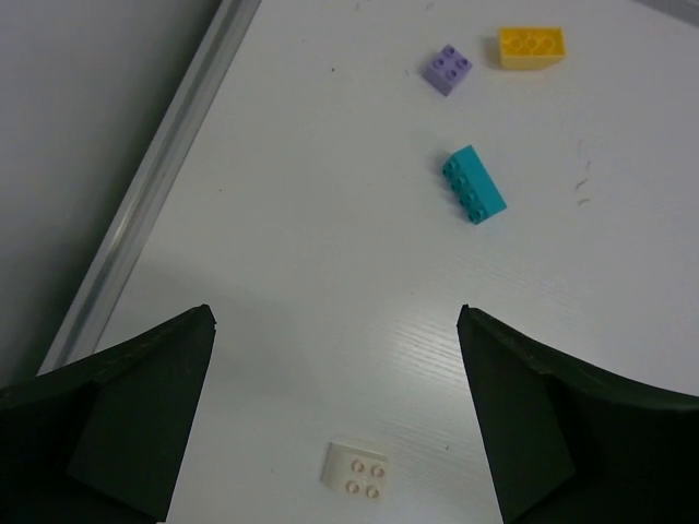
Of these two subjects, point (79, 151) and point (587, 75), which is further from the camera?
point (587, 75)

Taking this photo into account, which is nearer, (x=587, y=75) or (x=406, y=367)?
(x=406, y=367)

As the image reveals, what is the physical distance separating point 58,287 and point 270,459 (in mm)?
242

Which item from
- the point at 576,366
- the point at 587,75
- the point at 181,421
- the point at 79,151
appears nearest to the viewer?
the point at 576,366

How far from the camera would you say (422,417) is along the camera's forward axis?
0.362 meters

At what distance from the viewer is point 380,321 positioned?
37.1 centimetres

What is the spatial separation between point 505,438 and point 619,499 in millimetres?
42

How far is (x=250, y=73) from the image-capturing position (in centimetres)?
39.4

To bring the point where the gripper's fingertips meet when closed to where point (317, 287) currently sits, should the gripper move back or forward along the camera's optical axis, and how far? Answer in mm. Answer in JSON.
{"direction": "forward", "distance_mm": 222}

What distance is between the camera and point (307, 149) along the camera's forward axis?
389 mm

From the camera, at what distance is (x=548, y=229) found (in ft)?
1.308

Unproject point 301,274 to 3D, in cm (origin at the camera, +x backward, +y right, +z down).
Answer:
(-37.1, -4.5, 1.0)

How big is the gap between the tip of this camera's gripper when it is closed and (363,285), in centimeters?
22.6

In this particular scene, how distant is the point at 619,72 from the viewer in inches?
16.98

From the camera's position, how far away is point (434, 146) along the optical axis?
0.400m

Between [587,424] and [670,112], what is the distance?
491 millimetres

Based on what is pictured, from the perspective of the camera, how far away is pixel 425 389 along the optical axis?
366 mm

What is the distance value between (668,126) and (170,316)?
510 mm

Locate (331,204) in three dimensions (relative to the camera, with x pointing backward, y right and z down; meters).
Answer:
(-0.383, -0.020, -0.052)

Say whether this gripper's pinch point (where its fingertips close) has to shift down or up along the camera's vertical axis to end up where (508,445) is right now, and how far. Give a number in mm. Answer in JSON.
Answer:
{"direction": "down", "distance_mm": 27}

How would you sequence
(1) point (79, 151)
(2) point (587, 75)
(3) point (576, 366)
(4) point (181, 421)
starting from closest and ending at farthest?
(3) point (576, 366) < (4) point (181, 421) < (1) point (79, 151) < (2) point (587, 75)

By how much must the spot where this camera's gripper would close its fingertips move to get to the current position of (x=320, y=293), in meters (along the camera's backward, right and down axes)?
(-0.221, -0.022, 0.008)

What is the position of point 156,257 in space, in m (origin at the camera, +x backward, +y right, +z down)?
(-0.362, -0.167, -0.005)

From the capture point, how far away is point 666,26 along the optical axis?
44.5cm

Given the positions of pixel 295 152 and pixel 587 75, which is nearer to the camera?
pixel 295 152

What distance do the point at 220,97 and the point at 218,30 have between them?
7.3cm

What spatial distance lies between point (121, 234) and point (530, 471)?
370 mm
